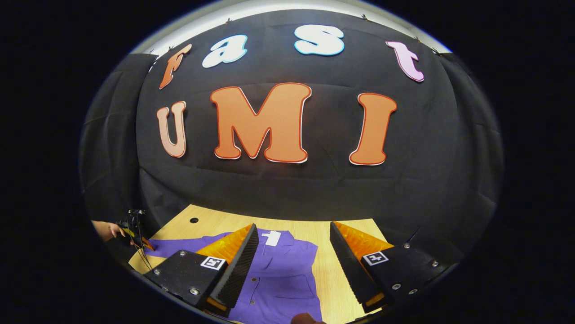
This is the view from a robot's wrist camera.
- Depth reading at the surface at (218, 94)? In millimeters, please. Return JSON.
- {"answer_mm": 419}
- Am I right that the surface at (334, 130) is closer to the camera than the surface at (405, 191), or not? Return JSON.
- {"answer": true}
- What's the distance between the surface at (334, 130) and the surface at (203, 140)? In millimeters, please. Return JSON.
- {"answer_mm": 505}
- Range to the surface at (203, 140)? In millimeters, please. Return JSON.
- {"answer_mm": 506}
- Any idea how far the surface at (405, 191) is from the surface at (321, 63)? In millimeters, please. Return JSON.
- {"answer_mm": 732}
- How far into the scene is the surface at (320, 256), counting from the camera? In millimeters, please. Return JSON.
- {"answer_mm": 456}
